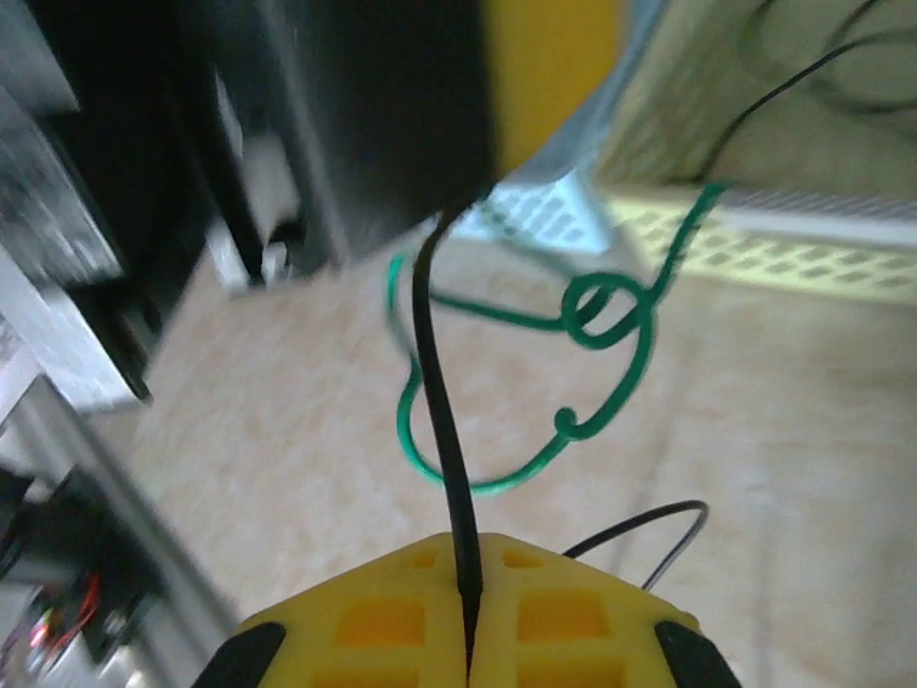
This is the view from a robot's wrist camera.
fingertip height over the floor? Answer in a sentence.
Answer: The tool tip's height over the floor is 19.6 cm.
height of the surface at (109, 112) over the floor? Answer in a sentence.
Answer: Relative to the floor, the height of the surface at (109, 112) is 26.3 cm.
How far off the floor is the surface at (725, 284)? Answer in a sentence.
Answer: Measured up from the floor, the surface at (725, 284) is at 0.0 cm.
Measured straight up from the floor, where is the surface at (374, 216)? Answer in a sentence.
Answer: Measured up from the floor, the surface at (374, 216) is at 22.8 cm.
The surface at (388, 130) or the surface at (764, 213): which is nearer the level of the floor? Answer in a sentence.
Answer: The one that's lower is the surface at (764, 213).
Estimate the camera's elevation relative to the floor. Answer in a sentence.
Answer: The camera is 28.3 cm above the floor.
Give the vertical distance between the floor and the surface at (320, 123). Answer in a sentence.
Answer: Relative to the floor, the height of the surface at (320, 123) is 24.4 cm.
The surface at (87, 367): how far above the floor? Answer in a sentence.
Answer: Measured up from the floor, the surface at (87, 367) is at 24.7 cm.
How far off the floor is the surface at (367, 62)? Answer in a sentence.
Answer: Relative to the floor, the height of the surface at (367, 62) is 24.6 cm.
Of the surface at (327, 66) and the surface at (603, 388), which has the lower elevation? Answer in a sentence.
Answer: The one that's lower is the surface at (603, 388).
